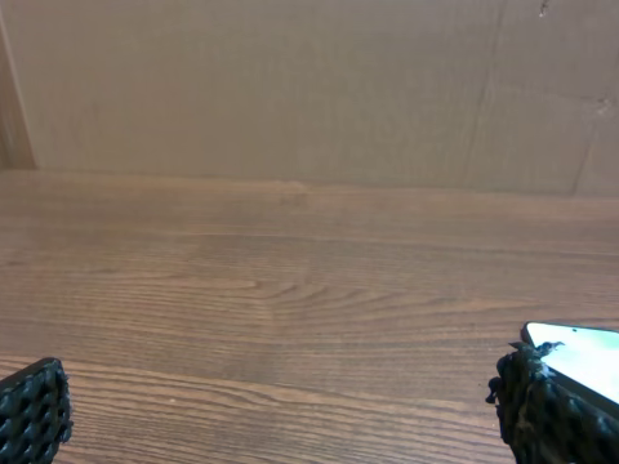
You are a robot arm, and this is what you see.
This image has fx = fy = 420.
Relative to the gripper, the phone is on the right.
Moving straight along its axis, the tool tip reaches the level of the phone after 15.8 cm.
